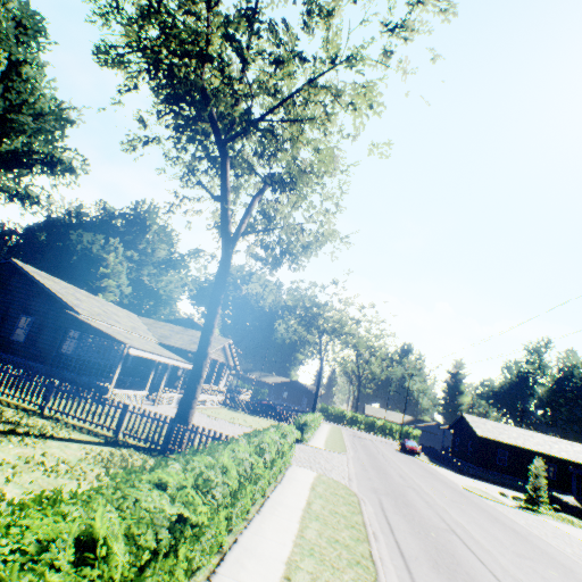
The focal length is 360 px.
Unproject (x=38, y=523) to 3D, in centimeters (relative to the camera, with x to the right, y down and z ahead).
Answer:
(-222, 204, 317)

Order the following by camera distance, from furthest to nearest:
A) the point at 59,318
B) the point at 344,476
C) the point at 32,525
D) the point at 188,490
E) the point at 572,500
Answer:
the point at 572,500, the point at 59,318, the point at 344,476, the point at 188,490, the point at 32,525

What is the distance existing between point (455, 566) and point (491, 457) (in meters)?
38.4

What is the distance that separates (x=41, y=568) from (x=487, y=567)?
13.2m

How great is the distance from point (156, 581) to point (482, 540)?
14.5m

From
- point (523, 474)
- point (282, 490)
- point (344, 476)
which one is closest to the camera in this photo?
point (282, 490)

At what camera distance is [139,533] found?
3865 mm

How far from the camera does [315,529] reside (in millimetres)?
9877

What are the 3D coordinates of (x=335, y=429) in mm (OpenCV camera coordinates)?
(6635, 20633, 54919)

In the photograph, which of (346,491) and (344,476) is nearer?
(346,491)

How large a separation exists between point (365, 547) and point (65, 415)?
12833 mm

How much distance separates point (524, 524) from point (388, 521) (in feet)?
39.5

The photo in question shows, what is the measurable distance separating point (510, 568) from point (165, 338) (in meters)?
27.5

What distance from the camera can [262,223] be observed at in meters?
18.7

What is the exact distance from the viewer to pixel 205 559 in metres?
5.88

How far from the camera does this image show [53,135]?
4401 cm

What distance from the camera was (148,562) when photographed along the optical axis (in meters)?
4.11

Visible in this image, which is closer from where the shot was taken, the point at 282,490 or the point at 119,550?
the point at 119,550

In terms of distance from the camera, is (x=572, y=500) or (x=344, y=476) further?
(x=572, y=500)

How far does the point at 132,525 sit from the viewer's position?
360cm

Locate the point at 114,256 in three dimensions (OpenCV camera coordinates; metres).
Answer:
(-26.30, -5.18, 53.30)

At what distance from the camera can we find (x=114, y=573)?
3.26 metres

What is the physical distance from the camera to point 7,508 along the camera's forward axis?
21.4ft
